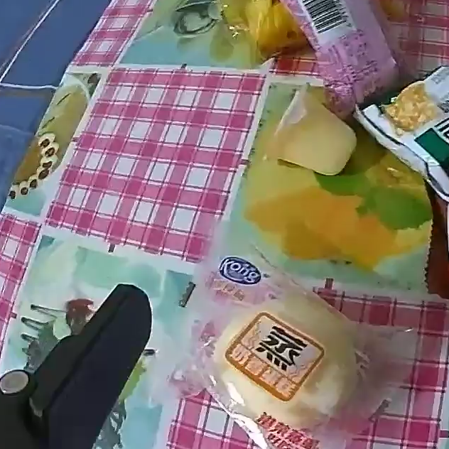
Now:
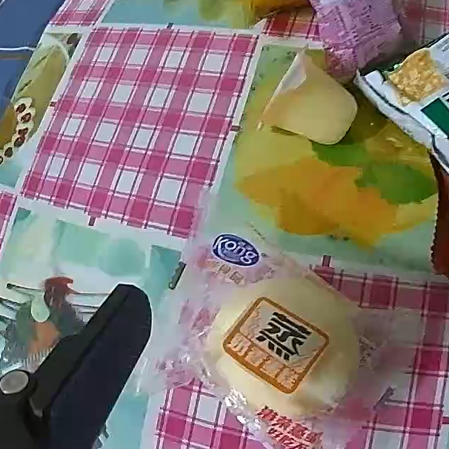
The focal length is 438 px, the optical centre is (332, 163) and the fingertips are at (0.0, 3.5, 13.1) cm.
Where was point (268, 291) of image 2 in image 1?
[269, 307]
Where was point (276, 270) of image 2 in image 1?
[279, 290]
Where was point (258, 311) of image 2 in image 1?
[258, 325]
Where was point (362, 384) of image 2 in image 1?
[358, 396]
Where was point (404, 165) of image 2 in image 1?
[403, 192]
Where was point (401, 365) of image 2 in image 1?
[398, 380]
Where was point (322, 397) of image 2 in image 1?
[318, 406]
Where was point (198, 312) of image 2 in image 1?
[205, 325]
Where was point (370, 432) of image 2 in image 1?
[369, 444]
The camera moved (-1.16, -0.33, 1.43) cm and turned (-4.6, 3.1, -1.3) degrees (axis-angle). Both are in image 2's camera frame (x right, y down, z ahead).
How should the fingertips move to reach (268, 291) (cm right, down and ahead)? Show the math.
In image 1: (269, 307)
Lens distortion: small
With the camera's turn undone = (269, 307) rotated by (4.6, -3.1, 1.3) degrees = (243, 268)
Parallax in x = 243 − 268 = -25 px
Pixels from centre = 243 − 332 = -89 px
Depth = (focal length × move right − pixels from centre × move ahead) / parallax = (438 × (-1.16) − (-89) × 1.43) / (-25) = (-508.08 − (-127.27)) / (-25) = -380.81 / (-25) = 15.2 cm
Right of the camera ≈ -2.3 cm
Down from the camera ≈ 4.6 cm
From the fingertips = (right, down, depth) − fingertips = (-2.3, 4.6, 15.2) − (0.0, 3.5, 13.1) = (-2.3, 1.1, 2.1) cm
Between the fingers? no
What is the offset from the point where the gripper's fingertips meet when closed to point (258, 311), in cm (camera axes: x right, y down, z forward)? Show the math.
In image 1: (258, 325)
Lens distortion: large, but it has little effect on this depth
With the camera's turn undone = (258, 325) rotated by (4.6, -3.1, 1.3) degrees = (232, 286)
Parallax in x = 232 − 258 = -26 px
Pixels from centre = 232 − 332 = -100 px
Depth = (focal length × move right − pixels from centre × move ahead) / parallax = (438 × (-1.16) − (-100) × 1.43) / (-26) = (-508.08 − (-143)) / (-26) = -365.08 / (-26) = 14.0 cm
Right of the camera ≈ -2.5 cm
Down from the camera ≈ 5.0 cm
From the fingertips = (right, down, depth) − fingertips = (-2.5, 5.0, 14.0) − (0.0, 3.5, 13.1) = (-2.5, 1.5, 0.9) cm
Between the fingers? maybe
